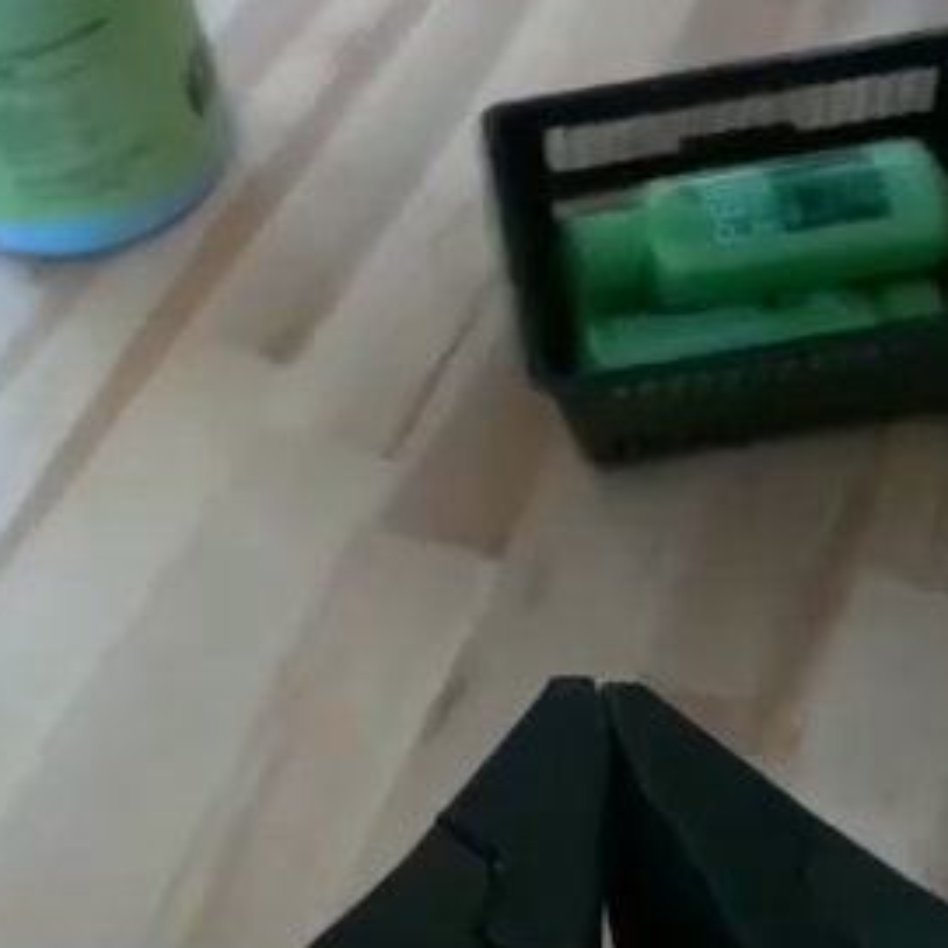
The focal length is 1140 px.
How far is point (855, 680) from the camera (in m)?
0.278
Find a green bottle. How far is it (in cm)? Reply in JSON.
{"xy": [781, 229], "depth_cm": 29.8}
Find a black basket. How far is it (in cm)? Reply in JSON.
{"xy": [946, 89], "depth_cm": 33.2}
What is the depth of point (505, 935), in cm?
6.1
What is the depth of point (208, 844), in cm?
27.4
